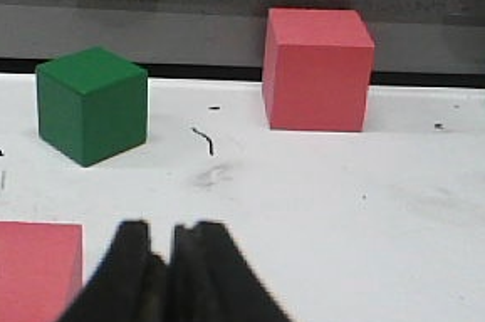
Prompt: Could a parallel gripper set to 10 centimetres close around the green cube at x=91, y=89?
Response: Yep

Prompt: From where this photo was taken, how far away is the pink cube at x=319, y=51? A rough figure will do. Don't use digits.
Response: Fifty-one centimetres

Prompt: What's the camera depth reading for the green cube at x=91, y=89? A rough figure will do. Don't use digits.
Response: Forty-seven centimetres

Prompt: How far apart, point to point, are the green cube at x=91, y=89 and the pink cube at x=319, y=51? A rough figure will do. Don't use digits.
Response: Fourteen centimetres

